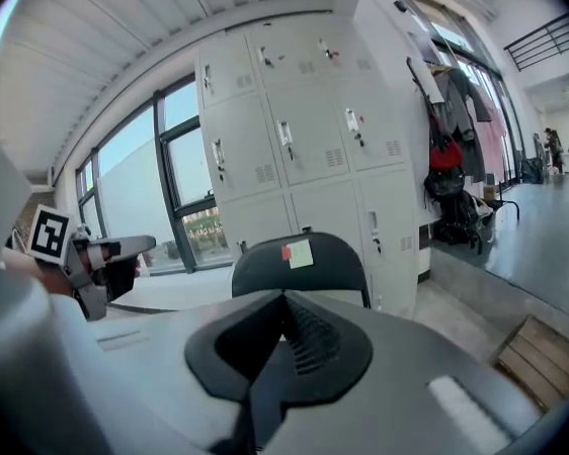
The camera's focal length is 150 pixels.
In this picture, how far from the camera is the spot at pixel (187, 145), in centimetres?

126.6 centimetres

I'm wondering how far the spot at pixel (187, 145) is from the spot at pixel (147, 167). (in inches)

24.0 inches

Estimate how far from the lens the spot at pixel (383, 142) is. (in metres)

0.535 metres

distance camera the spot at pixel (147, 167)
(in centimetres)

131.7 centimetres

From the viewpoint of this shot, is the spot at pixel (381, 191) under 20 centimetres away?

no

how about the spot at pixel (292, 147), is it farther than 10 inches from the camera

yes

